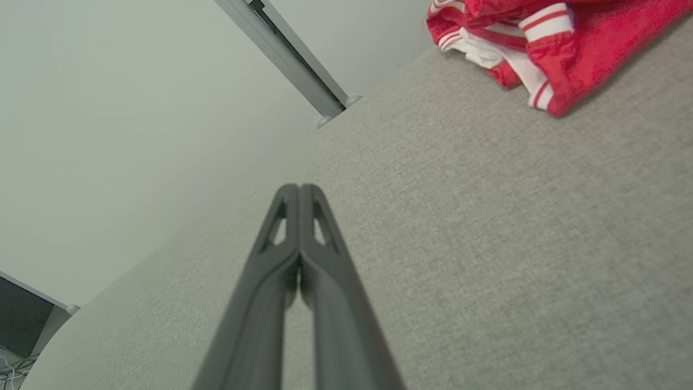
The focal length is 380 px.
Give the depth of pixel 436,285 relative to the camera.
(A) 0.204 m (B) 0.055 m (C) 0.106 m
A
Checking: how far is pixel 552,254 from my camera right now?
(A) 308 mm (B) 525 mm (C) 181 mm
C
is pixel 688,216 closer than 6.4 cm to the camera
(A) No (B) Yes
A
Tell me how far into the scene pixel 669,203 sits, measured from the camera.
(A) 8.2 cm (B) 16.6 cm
B
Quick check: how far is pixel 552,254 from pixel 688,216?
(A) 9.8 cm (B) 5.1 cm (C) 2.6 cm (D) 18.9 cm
B
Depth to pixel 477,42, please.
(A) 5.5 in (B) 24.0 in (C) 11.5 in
C
